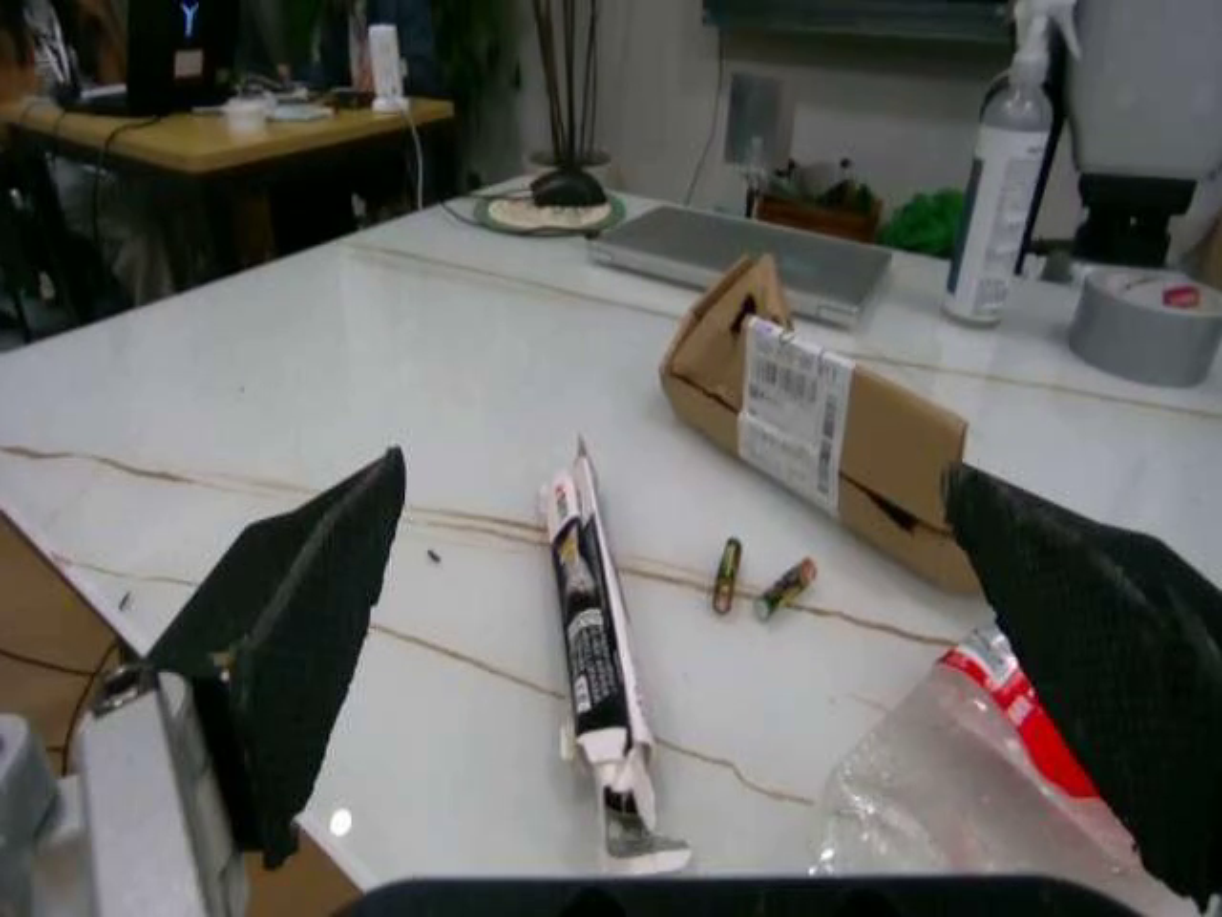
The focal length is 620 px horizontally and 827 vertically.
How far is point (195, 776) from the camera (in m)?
0.066
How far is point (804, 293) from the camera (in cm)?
60.9
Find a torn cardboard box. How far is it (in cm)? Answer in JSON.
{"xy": [846, 438], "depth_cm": 34.7}
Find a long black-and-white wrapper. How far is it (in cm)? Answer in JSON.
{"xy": [613, 736], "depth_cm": 24.2}
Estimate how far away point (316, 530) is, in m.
0.090
